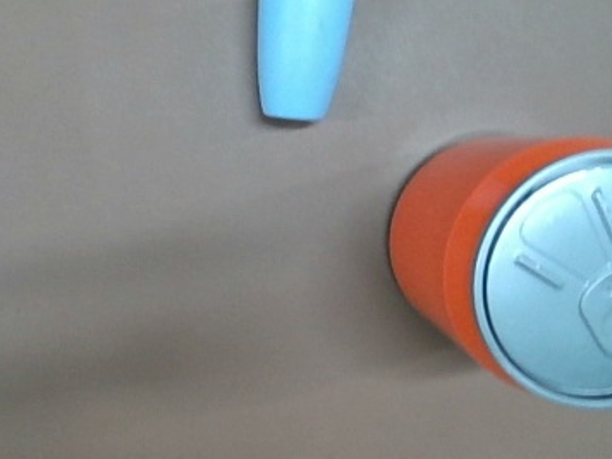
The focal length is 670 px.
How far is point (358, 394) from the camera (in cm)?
63.6
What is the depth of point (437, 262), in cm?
46.9
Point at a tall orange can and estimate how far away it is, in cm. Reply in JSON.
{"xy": [559, 269], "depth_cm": 41.1}
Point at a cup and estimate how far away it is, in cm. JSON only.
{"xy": [303, 48], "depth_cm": 54.5}
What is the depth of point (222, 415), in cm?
64.2
